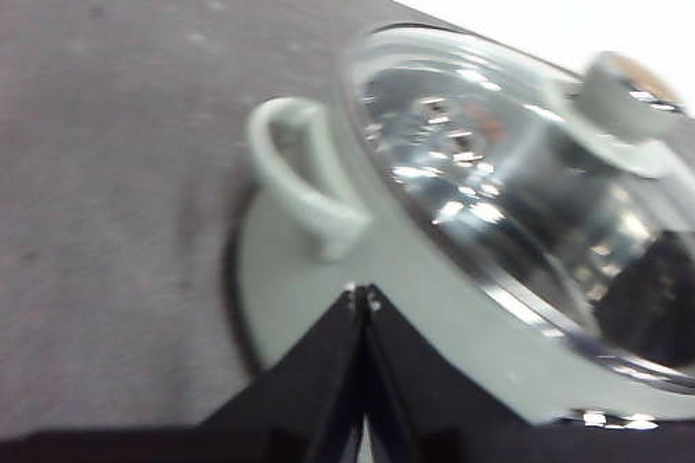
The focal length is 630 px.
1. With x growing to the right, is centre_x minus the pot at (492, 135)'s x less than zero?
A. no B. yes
B.
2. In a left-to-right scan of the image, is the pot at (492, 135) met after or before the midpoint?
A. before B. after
B.
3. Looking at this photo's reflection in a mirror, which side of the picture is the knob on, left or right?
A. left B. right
A.
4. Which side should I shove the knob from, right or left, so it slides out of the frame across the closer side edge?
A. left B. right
A.
